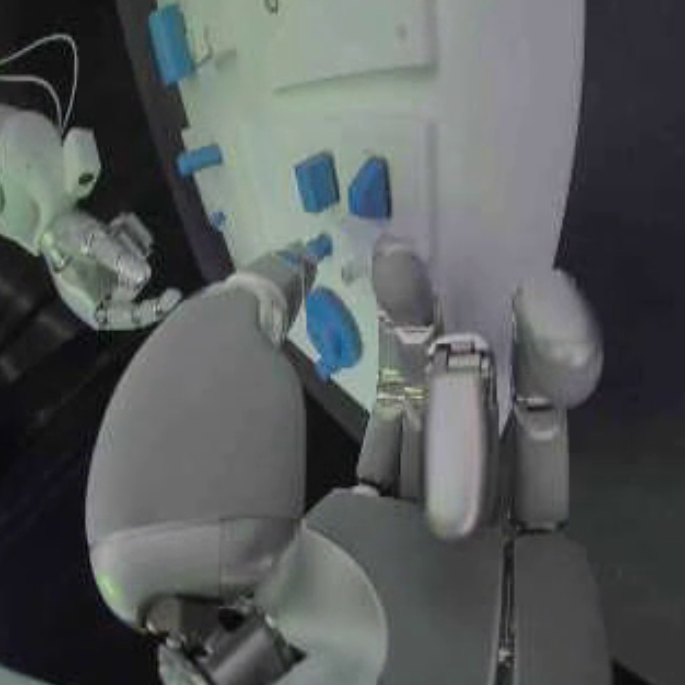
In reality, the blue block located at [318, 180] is 2cm wide.
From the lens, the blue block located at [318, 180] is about 14cm away.
